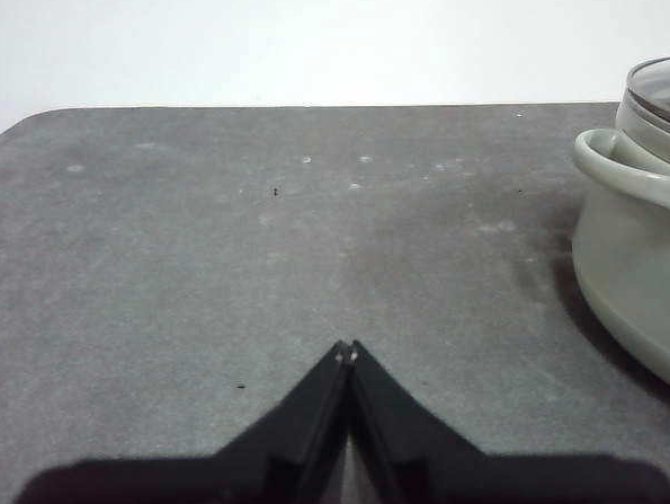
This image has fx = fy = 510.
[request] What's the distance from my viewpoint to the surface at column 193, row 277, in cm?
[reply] 37.4cm
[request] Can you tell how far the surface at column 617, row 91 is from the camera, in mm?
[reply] 736mm
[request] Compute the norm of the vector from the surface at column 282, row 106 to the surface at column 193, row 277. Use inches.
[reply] 16.9in
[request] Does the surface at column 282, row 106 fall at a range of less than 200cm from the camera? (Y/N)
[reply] Y
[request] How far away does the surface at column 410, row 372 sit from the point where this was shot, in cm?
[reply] 29.1cm
